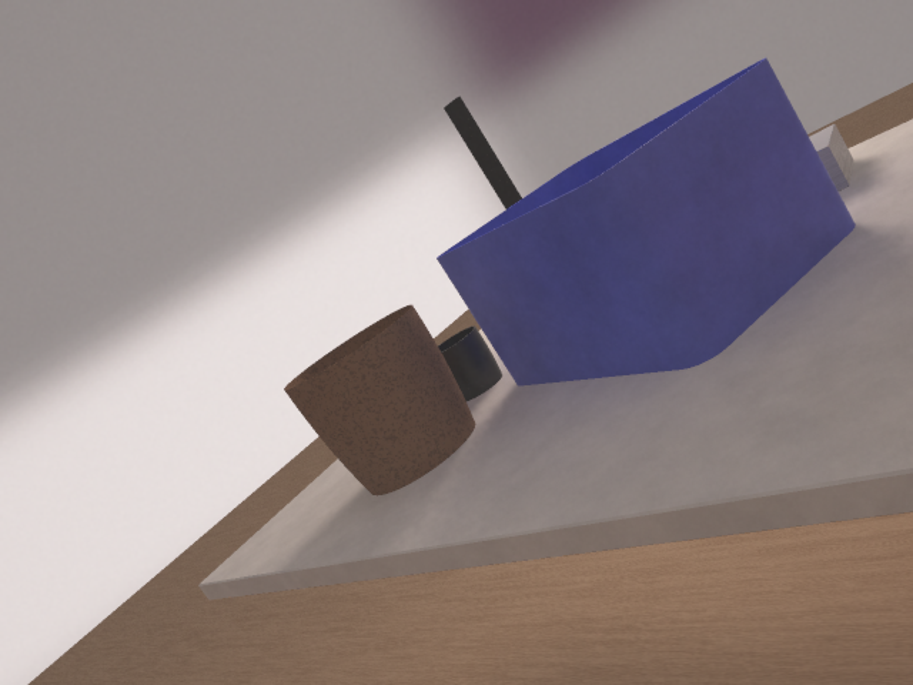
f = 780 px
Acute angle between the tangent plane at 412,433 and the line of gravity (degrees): 7
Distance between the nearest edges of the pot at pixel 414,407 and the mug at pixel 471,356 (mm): 53
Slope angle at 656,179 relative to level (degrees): 90
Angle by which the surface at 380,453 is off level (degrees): 83
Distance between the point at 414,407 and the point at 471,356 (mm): 225
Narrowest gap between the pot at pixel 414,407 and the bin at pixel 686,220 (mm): 66
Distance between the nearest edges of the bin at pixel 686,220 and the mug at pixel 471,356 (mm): 58
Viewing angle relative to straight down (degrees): 81
